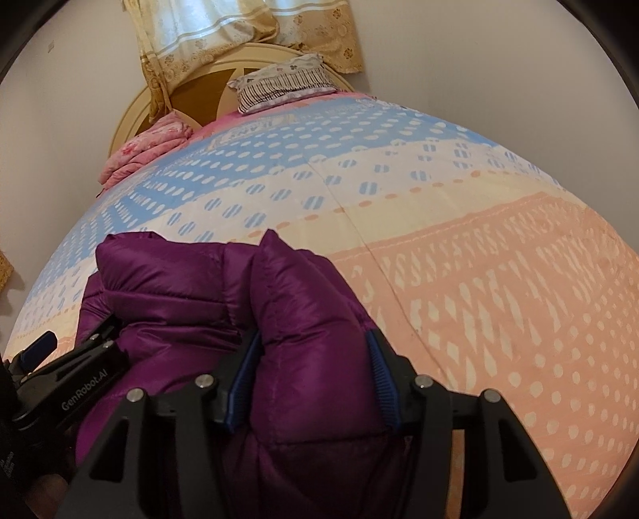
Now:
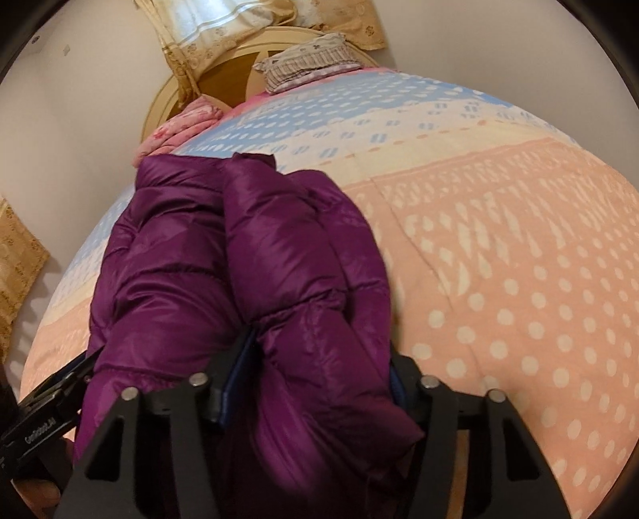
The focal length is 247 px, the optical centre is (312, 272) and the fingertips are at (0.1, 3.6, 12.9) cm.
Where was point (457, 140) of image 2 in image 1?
[452, 197]
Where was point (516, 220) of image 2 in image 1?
[518, 305]
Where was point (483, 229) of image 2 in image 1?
[487, 317]
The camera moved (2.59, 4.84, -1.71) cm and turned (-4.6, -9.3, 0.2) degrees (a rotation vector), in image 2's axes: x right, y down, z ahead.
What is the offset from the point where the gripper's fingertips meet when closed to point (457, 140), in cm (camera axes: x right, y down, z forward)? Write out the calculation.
Match in image 1: (452, 197)
Lens distortion: too large to triangulate
Depth by eye: about 21.5 cm
Right of the camera: about 16.5 cm
Down from the camera: about -15.0 cm
Offset = (right, down, depth) - fingertips = (16.5, -15.0, 21.5) - (0.1, 3.6, 12.9) = (16.4, -18.6, 8.6) cm
Between the fingers? no
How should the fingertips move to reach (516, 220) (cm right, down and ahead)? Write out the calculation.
Match in image 1: (518, 305)
Lens distortion: too large to triangulate
Depth by eye: about 12.2 cm
Right of the camera: about 13.9 cm
Down from the camera: about -3.6 cm
Offset = (right, down, depth) - fingertips = (13.9, -3.6, 12.2) - (0.1, 3.6, 12.9) = (13.8, -7.2, -0.7) cm
Between the fingers? no
